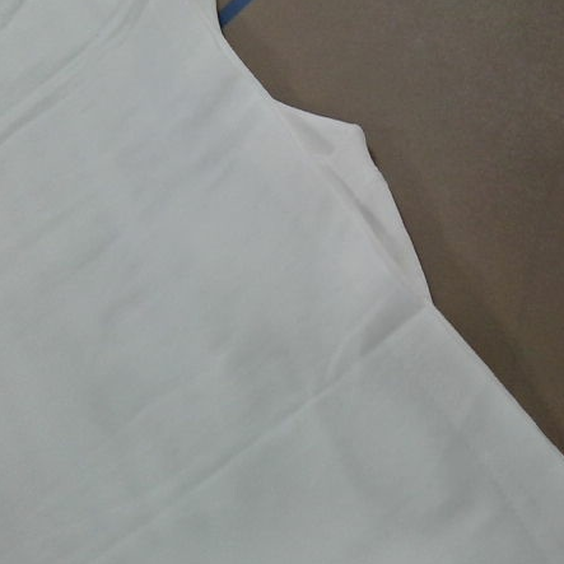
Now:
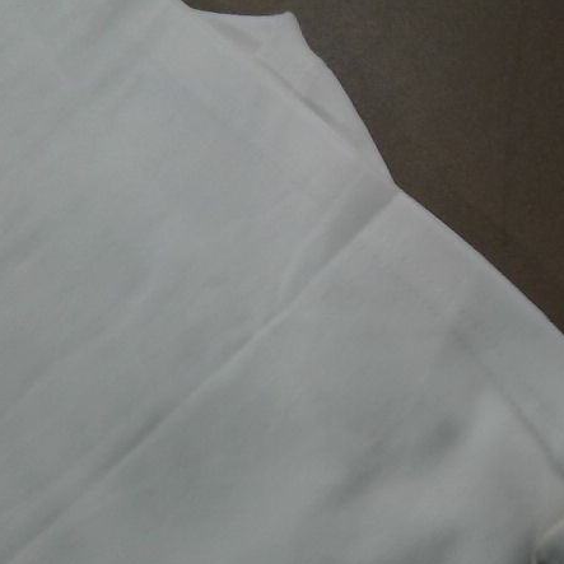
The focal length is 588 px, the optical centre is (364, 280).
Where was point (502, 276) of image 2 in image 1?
[504, 393]
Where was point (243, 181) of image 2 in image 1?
[307, 272]
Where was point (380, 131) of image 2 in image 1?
[421, 246]
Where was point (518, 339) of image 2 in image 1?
[510, 448]
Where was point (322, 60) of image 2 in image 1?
[381, 171]
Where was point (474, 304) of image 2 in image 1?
[478, 412]
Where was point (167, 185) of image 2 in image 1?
[248, 264]
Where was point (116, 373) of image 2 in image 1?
[200, 415]
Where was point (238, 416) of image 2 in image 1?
[288, 467]
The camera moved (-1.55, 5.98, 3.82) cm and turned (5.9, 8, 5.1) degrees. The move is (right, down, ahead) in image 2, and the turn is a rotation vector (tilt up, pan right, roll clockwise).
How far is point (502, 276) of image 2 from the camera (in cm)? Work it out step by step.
Match in image 1: (504, 393)
Lens distortion: small
Corrected for the turn = (504, 393) rotated by (-5.9, -8, -5.1) degrees = (434, 444)
Shift in y = 444 - 276 = 168 px
Pixels from centre = 444 - 280 = 164 px
Depth = (focal length * move down - pixels from centre * move ahead) / shift = (588 * 5.98 - 164 * 3.82) / 168 = (3516.24 - 626.48) / 168 = 2889.76 / 168 = 17.2 cm
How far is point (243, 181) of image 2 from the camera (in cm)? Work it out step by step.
Match in image 1: (307, 272)
Lens distortion: small
Corrected for the turn = (307, 272) rotated by (-5.9, -8, -5.1) degrees = (224, 342)
Shift in y = 342 - 181 = 161 px
Pixels from centre = 342 - 280 = 62 px
Depth = (focal length * move down - pixels from centre * move ahead) / shift = (588 * 5.98 - 62 * 3.82) / 161 = (3516.24 - 236.84) / 161 = 3279.4 / 161 = 20.4 cm
